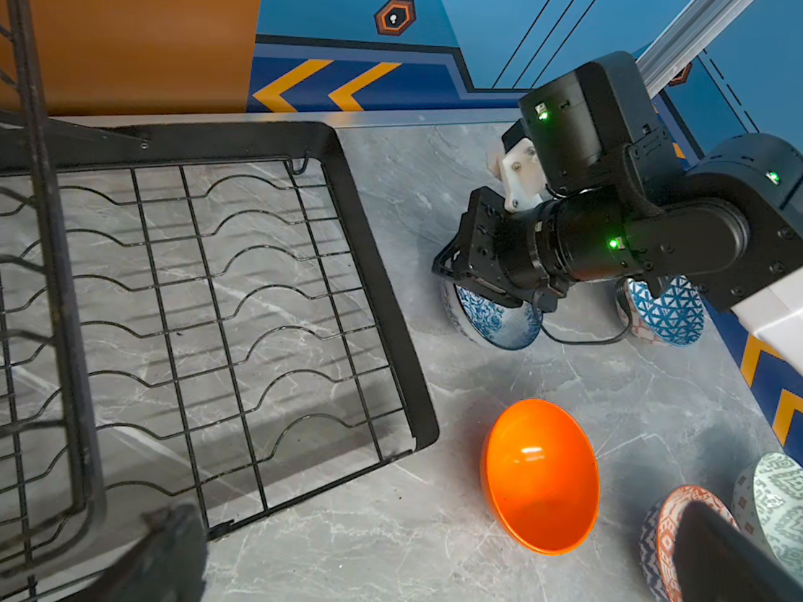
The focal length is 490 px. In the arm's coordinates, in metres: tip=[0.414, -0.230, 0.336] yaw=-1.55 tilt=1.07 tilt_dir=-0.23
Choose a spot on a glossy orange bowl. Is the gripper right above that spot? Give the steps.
Glossy orange bowl: at (541, 474)
Going straight down, the gripper lands at: (247, 566)
Offset right in the picture ≈ 0.235 m
Offset up in the picture ≈ 0.066 m
Picture right, in the arm's axes = (cos(yaw), sin(yaw)) = (cos(-1.55), sin(-1.55)) = (0.021, -1.000)
Picture up, in the arm's axes = (-sin(yaw), cos(yaw)) = (1.000, 0.021)
Move = offset right · picture right + offset up · picture up = 0.235 · (0.021, -1.000) + 0.066 · (1.000, 0.021) = (0.071, -0.234) m
Goal = tip + move = (0.414, -0.230) + (0.071, -0.234) = (0.485, -0.464) m
Length of the move = √(0.071² + (-0.234)²) = 0.245 m
Lined up (within 0.02 m)? 0.245 ≥ 0.02, so no
